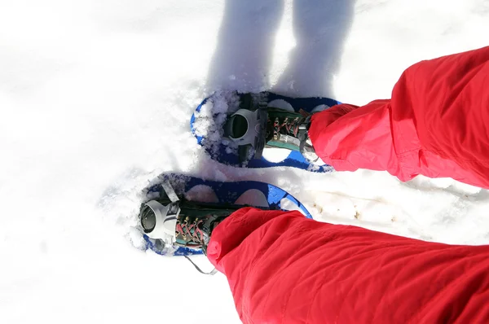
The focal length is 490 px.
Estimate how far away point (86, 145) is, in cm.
131.6
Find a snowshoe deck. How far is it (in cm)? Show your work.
Location: (215, 201)
Edges: (142, 207), (297, 199)
Apparent size = √((297 - 142)² + (207 - 199)²) = 155 px
True size ≈ 44.0 cm
Depth = focal length × true size / apparent size = 490 × 44.0 / 155 = 139.1 cm
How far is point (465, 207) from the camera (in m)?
1.393
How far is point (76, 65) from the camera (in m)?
1.310
